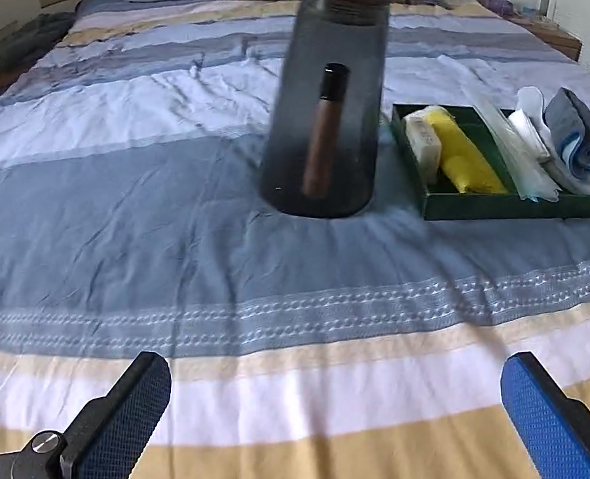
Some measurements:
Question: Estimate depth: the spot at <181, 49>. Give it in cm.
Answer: Roughly 90.8cm.

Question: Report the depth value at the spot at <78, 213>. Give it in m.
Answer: It's roughly 0.445m from the lens.

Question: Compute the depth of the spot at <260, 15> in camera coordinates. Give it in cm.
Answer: I'd say 114.2cm.

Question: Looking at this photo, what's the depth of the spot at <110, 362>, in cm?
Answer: 30.3cm, roughly.

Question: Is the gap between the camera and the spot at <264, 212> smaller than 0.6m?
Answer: Yes

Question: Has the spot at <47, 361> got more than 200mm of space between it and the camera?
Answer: Yes

